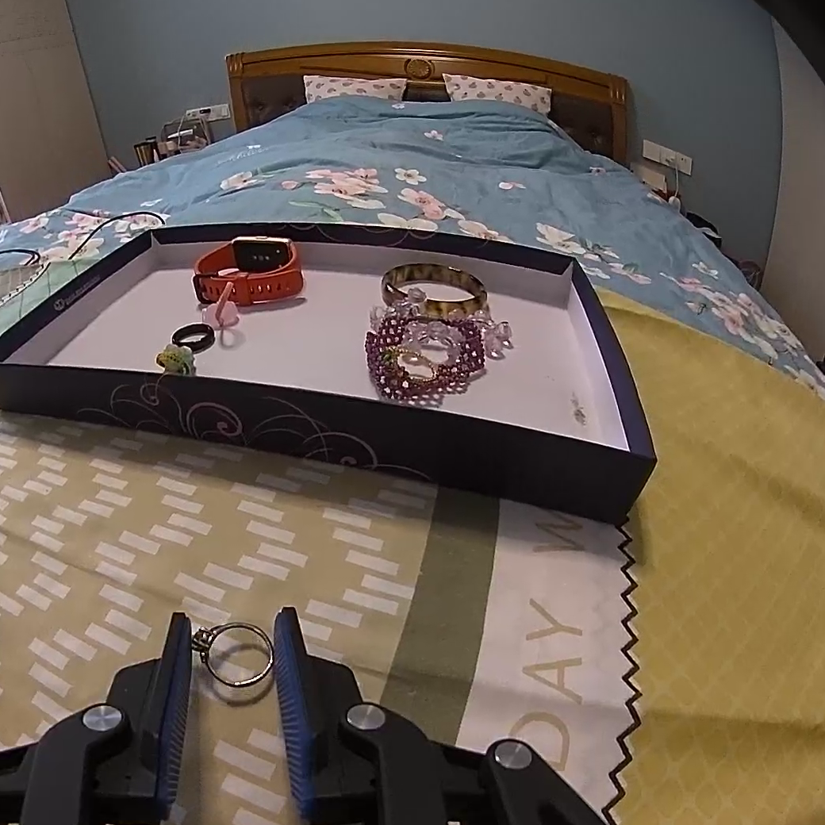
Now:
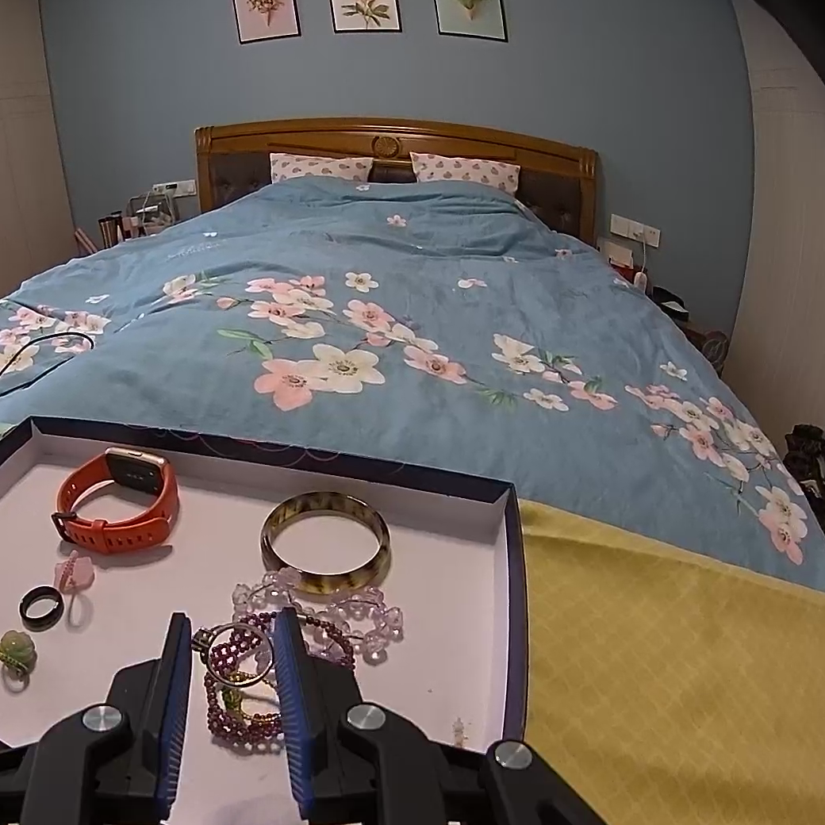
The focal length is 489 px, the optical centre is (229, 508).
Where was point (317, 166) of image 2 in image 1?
[351, 86]
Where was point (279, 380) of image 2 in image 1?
hidden
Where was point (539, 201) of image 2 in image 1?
[571, 122]
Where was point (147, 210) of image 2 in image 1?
[182, 134]
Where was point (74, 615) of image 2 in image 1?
[226, 340]
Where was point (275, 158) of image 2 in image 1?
[309, 80]
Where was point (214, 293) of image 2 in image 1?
[276, 179]
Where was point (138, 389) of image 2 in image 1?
hidden
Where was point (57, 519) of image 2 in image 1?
[198, 279]
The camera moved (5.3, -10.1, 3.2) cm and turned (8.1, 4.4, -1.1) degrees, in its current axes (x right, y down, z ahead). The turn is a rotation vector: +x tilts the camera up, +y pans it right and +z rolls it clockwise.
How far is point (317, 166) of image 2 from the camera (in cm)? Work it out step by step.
Same point in image 1: (351, 86)
Lens distortion: too large to triangulate
Estimated depth ~ 159.1 cm
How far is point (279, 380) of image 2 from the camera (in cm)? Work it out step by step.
Same point in image 1: hidden, so can't triangulate
Estimated depth ~ 48.1 cm
